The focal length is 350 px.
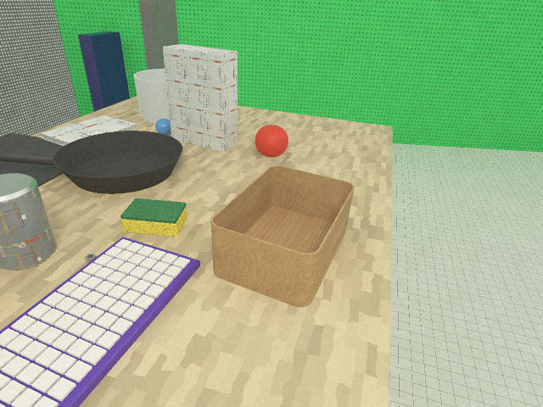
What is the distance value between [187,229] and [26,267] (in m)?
0.216

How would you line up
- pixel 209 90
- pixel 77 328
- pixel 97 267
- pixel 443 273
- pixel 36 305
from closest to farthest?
pixel 77 328 < pixel 36 305 < pixel 97 267 < pixel 209 90 < pixel 443 273

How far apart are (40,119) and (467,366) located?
1.827 m

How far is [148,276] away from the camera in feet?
1.454

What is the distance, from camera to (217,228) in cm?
43.0

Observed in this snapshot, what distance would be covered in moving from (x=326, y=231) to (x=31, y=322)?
1.330ft

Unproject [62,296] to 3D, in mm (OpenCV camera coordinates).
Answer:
(-243, 108, 409)

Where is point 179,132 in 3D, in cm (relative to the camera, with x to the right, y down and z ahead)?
(-22.8, -17.5, 87.2)

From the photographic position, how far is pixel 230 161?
79.6 cm

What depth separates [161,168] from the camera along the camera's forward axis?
2.133 ft

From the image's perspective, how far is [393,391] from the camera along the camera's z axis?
125.8 centimetres

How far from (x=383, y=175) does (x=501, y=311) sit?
1.290 metres

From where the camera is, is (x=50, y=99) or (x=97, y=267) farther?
(x=50, y=99)

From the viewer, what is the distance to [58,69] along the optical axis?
1279 mm

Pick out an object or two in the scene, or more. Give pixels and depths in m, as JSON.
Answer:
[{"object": "book", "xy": [86, 130], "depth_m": 0.874}, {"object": "box", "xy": [202, 95], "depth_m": 0.793}, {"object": "sponge", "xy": [154, 217], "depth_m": 0.533}, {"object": "ball", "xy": [163, 126], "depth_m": 0.889}]

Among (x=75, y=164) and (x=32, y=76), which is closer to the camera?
(x=75, y=164)

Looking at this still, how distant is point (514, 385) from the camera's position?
4.268 feet

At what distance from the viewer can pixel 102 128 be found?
89.0 centimetres
